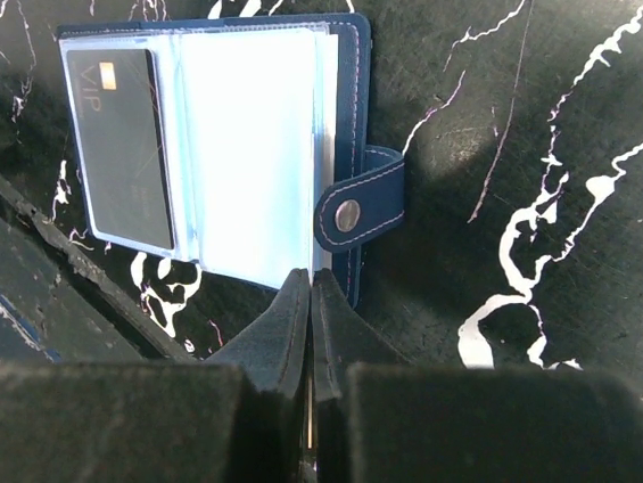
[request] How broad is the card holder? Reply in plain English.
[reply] It's about 100mm across.
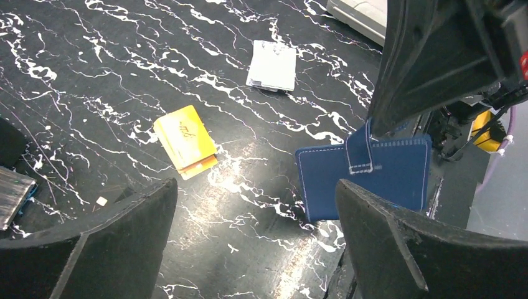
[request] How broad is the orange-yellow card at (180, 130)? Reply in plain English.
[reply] It's about 64mm across.
